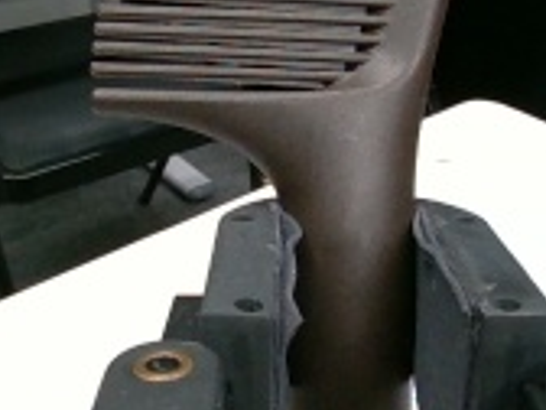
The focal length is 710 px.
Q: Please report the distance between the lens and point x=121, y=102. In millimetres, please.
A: 102 millimetres.
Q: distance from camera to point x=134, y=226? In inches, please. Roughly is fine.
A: 57 inches.
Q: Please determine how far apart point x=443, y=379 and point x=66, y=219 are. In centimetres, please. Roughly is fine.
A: 144 centimetres.
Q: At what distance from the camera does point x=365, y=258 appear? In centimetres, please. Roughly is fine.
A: 10 centimetres.
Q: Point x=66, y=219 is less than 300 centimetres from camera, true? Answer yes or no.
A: Yes.
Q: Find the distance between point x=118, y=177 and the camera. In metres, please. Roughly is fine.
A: 1.59 metres.
